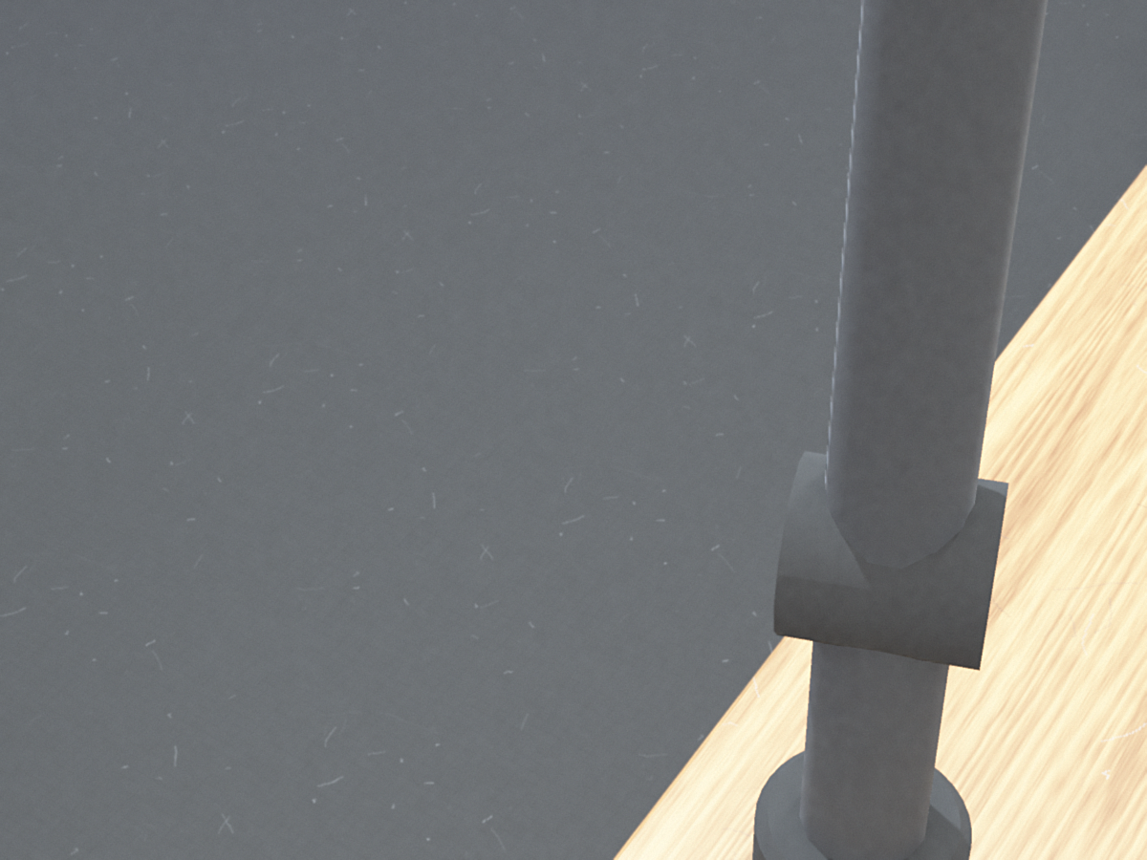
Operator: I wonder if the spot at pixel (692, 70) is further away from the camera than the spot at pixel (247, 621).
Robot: yep
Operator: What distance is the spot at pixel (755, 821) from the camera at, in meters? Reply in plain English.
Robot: 0.62m, roughly.
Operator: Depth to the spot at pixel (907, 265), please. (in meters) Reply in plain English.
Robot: Somewhere near 0.46m.
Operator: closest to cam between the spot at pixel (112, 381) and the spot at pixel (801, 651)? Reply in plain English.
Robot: The spot at pixel (801, 651) sits closer.
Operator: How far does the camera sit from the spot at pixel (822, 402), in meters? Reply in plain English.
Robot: It's roughly 2.12m from the lens.
